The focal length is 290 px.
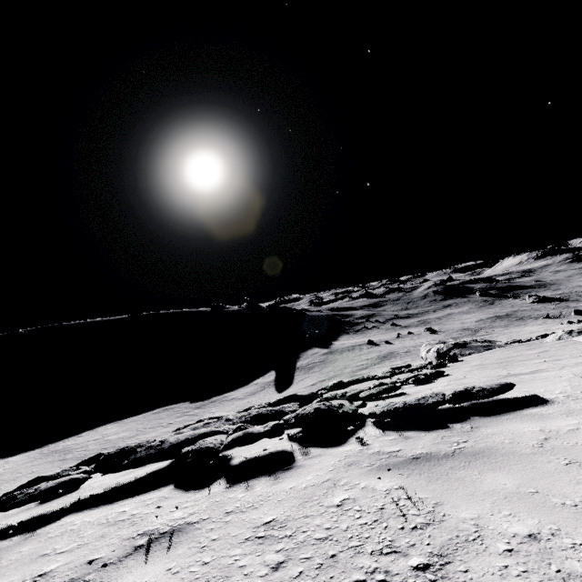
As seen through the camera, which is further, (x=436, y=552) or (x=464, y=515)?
(x=464, y=515)

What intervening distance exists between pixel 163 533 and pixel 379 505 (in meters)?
1.78

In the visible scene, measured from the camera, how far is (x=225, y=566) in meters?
1.73

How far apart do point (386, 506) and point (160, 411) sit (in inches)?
2206

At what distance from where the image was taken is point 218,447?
4.14m

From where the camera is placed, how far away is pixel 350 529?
188 cm

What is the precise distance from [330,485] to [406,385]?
7.93 meters

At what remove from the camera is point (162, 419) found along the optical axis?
44.1 metres

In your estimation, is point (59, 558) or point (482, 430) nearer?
point (59, 558)

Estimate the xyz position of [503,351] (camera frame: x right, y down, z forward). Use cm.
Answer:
(1269, 361, 1739)

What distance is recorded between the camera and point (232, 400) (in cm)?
4816

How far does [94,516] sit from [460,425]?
447 cm

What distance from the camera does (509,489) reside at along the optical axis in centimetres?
200

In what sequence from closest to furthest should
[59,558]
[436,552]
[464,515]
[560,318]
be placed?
[436,552] → [464,515] → [59,558] → [560,318]

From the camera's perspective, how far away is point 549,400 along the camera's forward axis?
3965 mm

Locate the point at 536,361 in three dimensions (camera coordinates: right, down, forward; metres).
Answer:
(7.80, 2.23, 9.23)

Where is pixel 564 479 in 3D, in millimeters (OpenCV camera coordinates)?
(1882, 1299, 2004)

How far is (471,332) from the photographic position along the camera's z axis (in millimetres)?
59656

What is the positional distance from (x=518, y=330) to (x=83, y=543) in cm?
6518

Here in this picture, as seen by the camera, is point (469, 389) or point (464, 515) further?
point (469, 389)

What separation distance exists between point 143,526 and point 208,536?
3.20 feet

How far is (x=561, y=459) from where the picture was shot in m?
2.29

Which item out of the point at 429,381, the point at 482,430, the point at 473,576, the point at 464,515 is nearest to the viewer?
the point at 473,576
